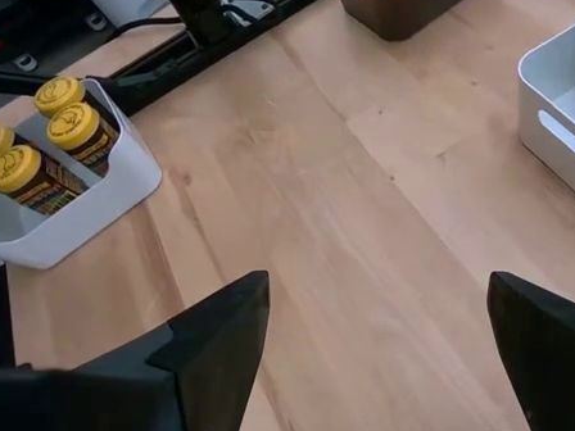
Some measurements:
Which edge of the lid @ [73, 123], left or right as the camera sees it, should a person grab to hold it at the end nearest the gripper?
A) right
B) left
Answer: A)
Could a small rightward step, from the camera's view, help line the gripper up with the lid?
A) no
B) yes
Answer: A)
